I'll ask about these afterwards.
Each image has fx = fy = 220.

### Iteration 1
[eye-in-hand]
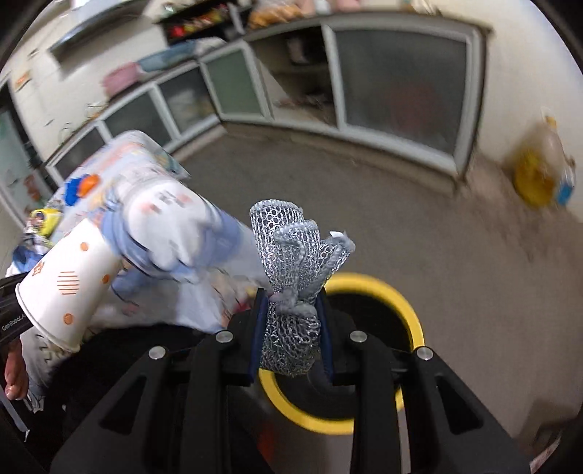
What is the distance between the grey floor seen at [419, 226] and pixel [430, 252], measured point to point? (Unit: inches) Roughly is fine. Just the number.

5


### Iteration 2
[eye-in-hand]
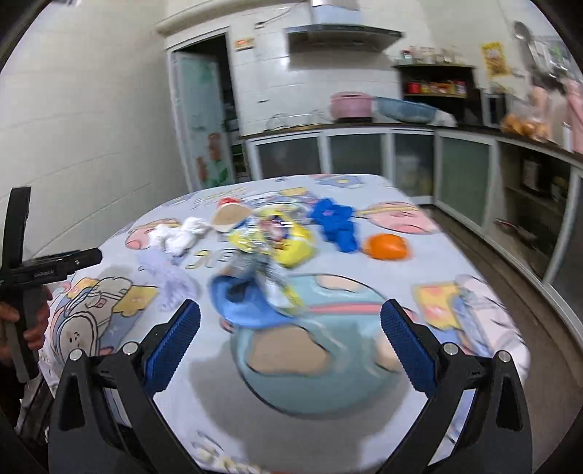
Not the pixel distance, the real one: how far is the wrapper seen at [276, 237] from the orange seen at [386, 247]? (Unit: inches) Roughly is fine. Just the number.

6

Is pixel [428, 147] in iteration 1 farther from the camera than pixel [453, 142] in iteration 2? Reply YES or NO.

NO.

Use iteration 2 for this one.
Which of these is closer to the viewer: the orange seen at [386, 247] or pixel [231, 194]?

orange seen at [386, 247]


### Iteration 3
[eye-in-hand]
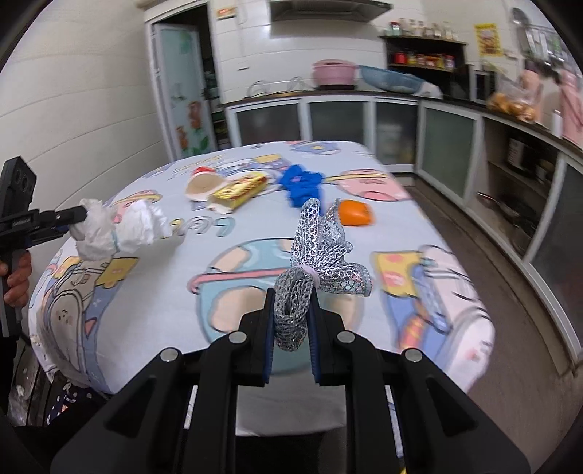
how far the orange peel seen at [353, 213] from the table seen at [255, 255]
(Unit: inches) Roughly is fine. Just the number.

6

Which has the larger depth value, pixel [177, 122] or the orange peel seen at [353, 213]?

pixel [177, 122]

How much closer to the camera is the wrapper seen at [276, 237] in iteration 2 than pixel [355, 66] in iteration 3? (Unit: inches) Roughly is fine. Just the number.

41

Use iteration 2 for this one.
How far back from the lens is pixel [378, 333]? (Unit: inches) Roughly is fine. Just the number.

7

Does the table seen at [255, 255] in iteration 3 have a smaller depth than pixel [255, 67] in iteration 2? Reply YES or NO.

YES.

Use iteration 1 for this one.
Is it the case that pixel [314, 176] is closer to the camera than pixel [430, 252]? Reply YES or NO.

NO.

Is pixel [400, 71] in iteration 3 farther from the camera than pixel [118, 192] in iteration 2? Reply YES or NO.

YES.

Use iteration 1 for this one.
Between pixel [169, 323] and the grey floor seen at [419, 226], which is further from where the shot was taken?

grey floor seen at [419, 226]

